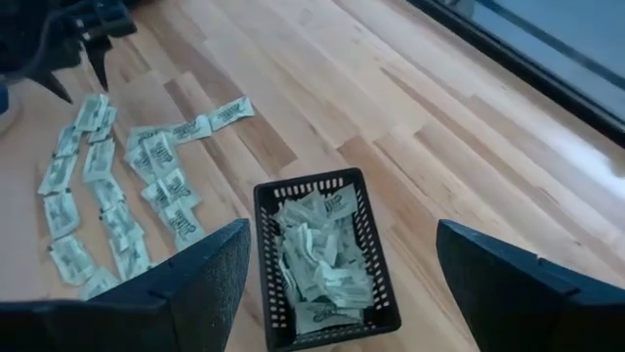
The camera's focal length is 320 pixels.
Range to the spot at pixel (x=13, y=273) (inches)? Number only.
13.8

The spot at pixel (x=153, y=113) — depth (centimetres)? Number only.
44.7

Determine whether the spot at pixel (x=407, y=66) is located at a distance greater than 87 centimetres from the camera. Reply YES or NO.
NO

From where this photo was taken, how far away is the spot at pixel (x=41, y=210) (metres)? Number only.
0.385

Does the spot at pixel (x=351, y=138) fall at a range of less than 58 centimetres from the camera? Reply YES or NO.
YES

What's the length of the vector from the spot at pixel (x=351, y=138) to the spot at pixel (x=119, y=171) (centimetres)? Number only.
30.0

